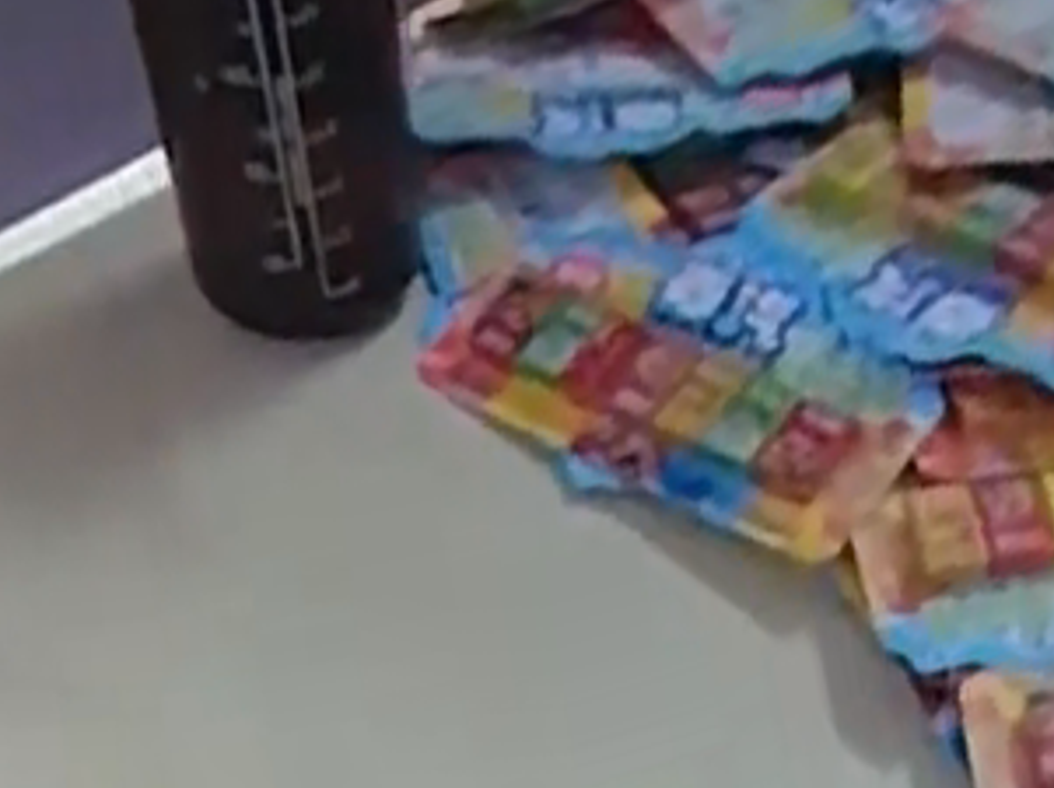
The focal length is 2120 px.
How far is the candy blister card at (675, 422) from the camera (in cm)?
56.5
